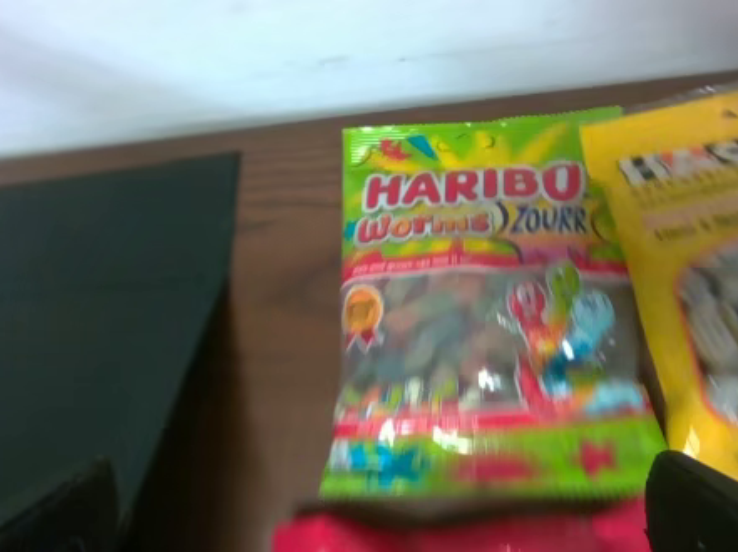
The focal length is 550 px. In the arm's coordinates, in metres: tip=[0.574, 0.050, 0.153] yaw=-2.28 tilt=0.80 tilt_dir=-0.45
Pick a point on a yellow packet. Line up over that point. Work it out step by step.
Yellow packet: pixel (737, 173)
Going straight down, the gripper lands at: (459, 493)
Gap right in the image ≈ 0.121 m
Gap up in the image ≈ 0.126 m
Image right, in the arm's axes = (cos(yaw), sin(yaw)) = (cos(-2.28), sin(-2.28)) = (-0.651, -0.759)
Image up, in the arm's axes = (-sin(yaw), cos(yaw)) = (0.759, -0.651)
Move = gap right · image right + gap up · image up = 0.121 · (-0.651, -0.759) + 0.126 · (0.759, -0.651) = (0.017, -0.174) m
New position = tip + move = (0.574, 0.050) + (0.017, -0.174) = (0.591, -0.124) m
Length of the move = √(0.017² + (-0.174)²) = 0.175 m
Lined up before the move (within 0.02 m)? 0.175 ≥ 0.02, so no
